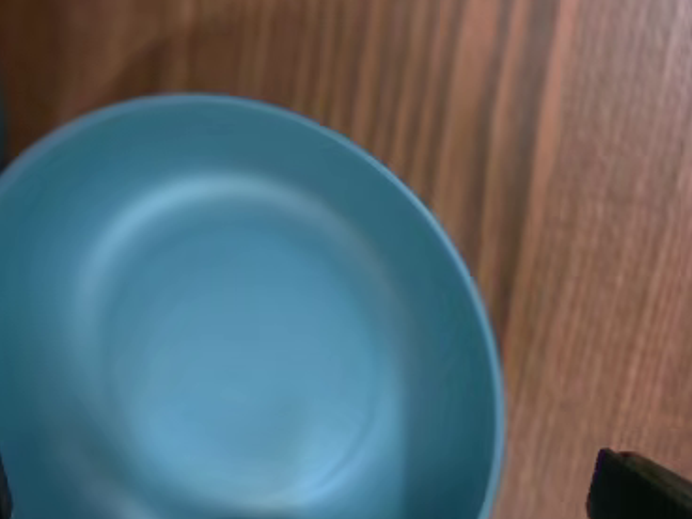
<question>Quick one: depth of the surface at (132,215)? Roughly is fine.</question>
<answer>around 0.24 meters</answer>
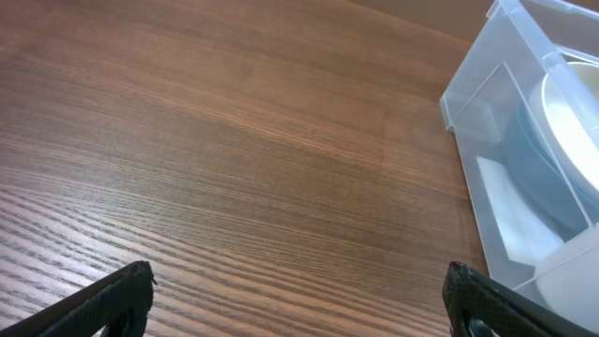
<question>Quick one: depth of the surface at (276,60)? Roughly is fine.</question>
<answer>around 0.38 meters</answer>
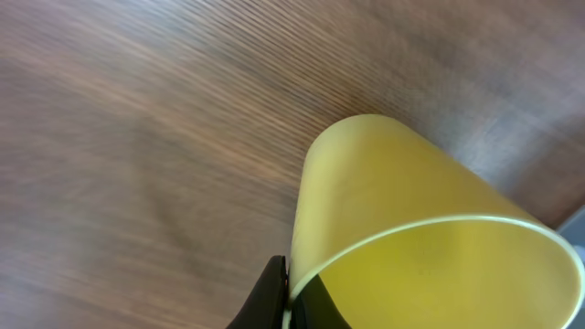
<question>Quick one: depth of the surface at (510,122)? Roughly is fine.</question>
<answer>around 0.17 meters</answer>
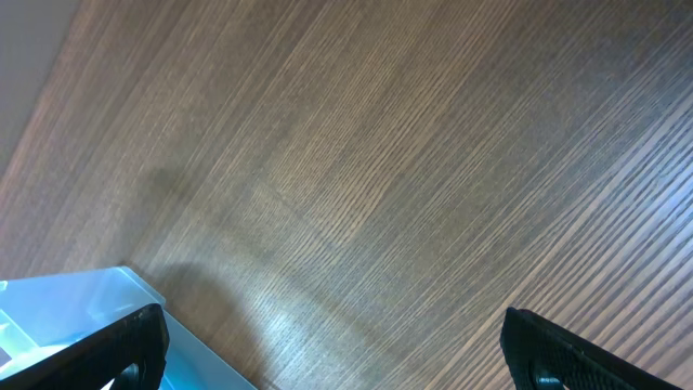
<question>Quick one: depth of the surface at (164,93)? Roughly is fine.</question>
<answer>around 0.35 meters</answer>
